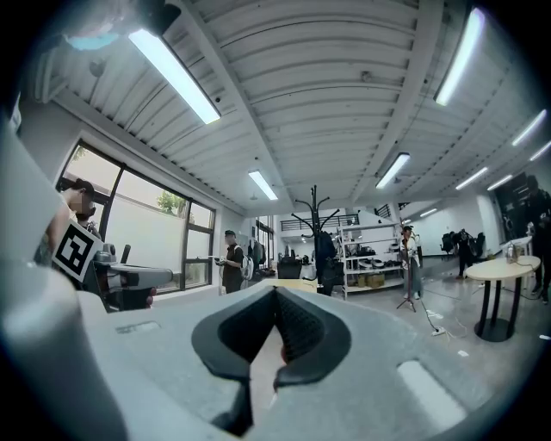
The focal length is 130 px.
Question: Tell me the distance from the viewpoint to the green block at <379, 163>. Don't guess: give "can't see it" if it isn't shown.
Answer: can't see it

